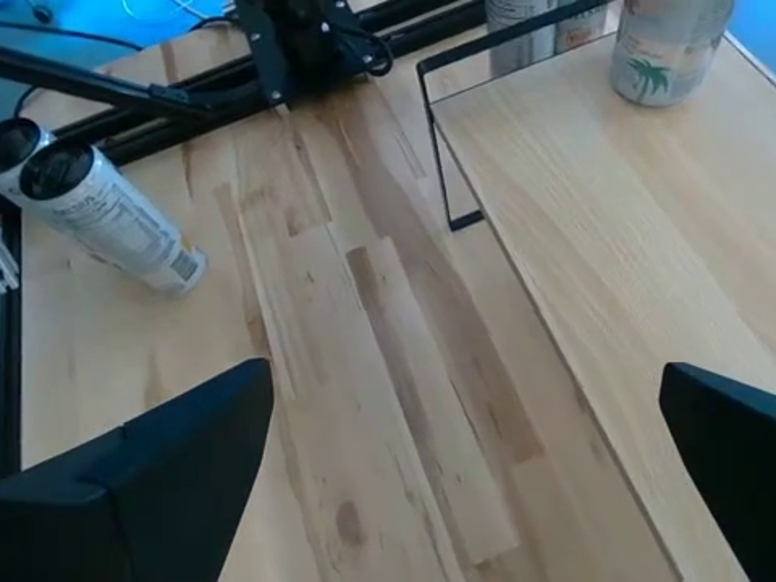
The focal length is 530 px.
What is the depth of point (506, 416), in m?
0.400
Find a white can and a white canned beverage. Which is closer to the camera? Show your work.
White can: at (526, 49), depth ≈ 37.0 cm
White canned beverage: at (673, 29), depth ≈ 27.5 cm
Comparison: 27.5 < 37.0
Closer: white canned beverage
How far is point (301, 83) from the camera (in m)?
0.563
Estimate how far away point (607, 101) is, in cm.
33.3
